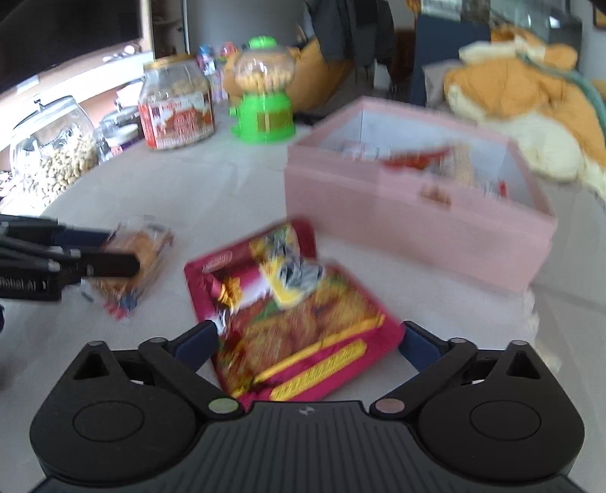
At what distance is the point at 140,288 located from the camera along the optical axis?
16.9 centimetres

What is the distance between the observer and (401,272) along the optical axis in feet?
0.612

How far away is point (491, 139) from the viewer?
0.258 m

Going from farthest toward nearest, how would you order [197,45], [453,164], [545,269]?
1. [197,45]
2. [545,269]
3. [453,164]

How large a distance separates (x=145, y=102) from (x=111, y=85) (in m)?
1.886

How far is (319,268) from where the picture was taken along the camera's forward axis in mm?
163

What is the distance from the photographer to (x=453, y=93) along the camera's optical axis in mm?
763

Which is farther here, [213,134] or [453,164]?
[213,134]

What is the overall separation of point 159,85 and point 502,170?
456 millimetres

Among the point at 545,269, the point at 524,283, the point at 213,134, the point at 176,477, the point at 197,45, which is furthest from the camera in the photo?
the point at 197,45

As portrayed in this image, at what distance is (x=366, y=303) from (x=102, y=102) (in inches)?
89.16

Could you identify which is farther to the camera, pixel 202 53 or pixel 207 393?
pixel 202 53

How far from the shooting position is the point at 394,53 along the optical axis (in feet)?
4.008

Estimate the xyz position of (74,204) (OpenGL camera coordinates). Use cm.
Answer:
(-29.5, 6.8, -26.6)

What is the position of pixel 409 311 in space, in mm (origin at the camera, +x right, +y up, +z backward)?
(64, -33, -164)

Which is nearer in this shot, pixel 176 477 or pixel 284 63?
pixel 176 477

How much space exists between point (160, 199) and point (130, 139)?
0.359 metres

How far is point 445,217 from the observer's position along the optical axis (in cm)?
16.0

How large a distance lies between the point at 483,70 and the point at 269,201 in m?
0.920

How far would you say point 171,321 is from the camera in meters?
0.158

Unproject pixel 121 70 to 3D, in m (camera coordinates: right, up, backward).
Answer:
(-1.347, 1.357, -1.382)

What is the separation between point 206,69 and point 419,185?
316.3 cm

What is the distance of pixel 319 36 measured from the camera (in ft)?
3.381
